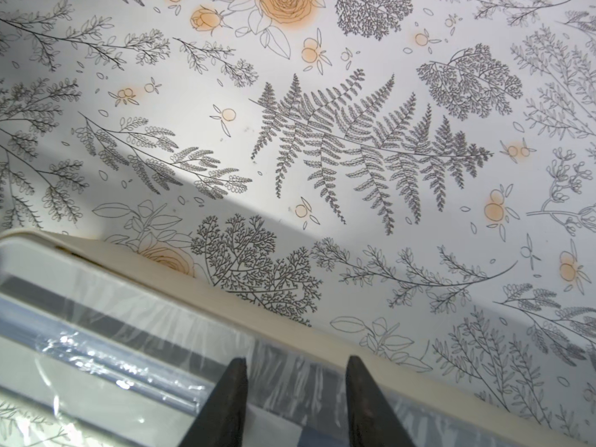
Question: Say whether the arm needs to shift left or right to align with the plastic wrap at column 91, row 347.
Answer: left

